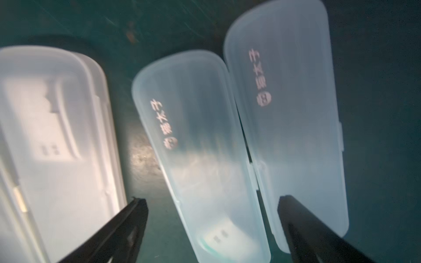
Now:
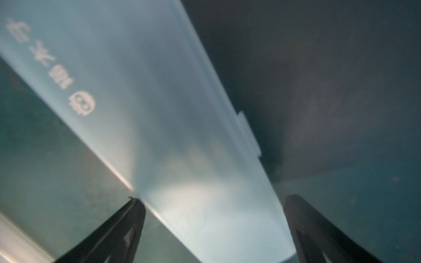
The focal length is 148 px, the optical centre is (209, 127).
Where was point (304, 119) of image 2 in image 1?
[365, 147]
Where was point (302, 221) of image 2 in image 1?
on the gripper
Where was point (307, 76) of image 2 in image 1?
[373, 122]
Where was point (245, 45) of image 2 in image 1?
[348, 96]
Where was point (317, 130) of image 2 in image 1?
[369, 155]
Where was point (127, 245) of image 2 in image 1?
on the gripper
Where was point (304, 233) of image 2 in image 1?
on the gripper
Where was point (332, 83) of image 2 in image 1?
[384, 130]
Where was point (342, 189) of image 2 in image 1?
[373, 200]
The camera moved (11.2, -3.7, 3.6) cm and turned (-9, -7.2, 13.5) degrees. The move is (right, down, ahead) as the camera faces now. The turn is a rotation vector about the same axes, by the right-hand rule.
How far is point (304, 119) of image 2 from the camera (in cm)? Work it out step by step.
Match in image 1: (365, 147)
Lens distortion: small
Corrected for the turn = (365, 147) rotated by (9, 7.2, -13.5) degrees = (410, 79)
Disparity in x = 410 - 304 = 106 px
Pixels from centre = 410 - 209 = 201 px
Depth = (focal length * move right - pixels from centre * move ahead) / disparity = (148 * 11.2 - 201 * 3.6) / 106 = (1657.6 - 723.6) / 106 = 934 / 106 = 8.8 cm
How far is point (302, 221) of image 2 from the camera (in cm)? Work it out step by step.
Match in image 1: it moves with the camera, so can't triangulate
Estimated depth ~ 7.8 cm
